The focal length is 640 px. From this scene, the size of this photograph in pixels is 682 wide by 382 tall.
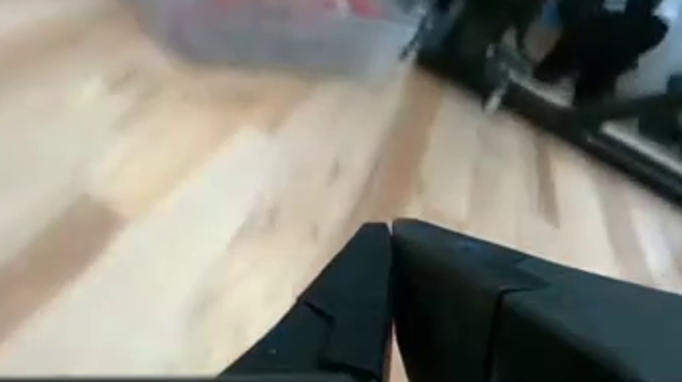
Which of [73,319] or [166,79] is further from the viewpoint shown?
[166,79]

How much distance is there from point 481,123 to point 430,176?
20.7cm

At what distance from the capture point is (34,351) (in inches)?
9.78

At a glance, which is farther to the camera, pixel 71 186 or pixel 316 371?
pixel 71 186

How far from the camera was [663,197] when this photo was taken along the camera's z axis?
800 mm

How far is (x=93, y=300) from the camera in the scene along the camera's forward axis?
27.9 centimetres

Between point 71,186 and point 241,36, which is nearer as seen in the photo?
point 71,186

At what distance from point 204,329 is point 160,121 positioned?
17.3 cm

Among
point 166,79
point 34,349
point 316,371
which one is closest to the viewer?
point 316,371

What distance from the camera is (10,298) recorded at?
0.26 meters

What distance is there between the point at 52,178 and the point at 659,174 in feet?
2.37

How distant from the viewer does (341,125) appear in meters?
0.55

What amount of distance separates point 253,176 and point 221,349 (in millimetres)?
147

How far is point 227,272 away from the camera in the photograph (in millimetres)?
332

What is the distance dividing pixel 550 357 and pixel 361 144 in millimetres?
480

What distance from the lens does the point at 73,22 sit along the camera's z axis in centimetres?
47.6

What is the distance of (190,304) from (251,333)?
0.105 feet

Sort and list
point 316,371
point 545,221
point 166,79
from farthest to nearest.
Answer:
point 545,221
point 166,79
point 316,371

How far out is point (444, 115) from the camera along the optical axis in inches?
26.90

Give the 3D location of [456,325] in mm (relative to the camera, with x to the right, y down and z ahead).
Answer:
(12, 14, 70)

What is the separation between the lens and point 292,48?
0.56m

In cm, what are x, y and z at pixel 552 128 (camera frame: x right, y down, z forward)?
(26.1, -7.7, 78.8)

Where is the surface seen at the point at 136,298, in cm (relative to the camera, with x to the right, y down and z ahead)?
(-9.2, 4.8, 29.1)
